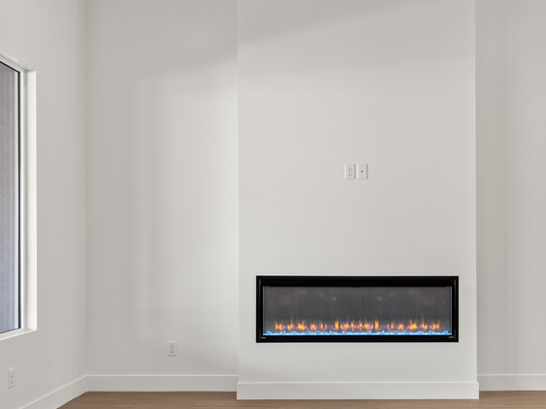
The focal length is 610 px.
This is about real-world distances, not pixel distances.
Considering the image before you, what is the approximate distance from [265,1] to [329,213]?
1.59 meters

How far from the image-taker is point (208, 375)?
468 cm

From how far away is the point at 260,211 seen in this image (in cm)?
440

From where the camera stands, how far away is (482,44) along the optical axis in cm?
455

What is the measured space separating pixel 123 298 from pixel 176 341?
1.71 ft

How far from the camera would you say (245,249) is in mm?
4402

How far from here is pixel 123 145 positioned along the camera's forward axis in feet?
15.9

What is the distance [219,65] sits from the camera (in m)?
4.80

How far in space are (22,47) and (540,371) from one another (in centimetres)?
416

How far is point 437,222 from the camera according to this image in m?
4.26

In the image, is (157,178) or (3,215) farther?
(157,178)

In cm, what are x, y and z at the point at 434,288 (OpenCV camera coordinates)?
(116, 60, 424)

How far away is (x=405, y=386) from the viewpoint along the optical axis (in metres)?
4.18

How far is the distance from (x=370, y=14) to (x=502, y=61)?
1085mm

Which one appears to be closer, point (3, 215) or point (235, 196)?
point (3, 215)

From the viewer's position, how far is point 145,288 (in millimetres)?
4772

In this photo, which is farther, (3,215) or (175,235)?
(175,235)

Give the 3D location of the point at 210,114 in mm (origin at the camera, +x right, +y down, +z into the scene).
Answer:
(-456, -678, 4779)

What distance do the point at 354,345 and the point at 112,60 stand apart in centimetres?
281

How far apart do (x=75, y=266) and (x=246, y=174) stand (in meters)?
1.42

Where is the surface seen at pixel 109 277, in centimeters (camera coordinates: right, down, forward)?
(-122, 56, 480)
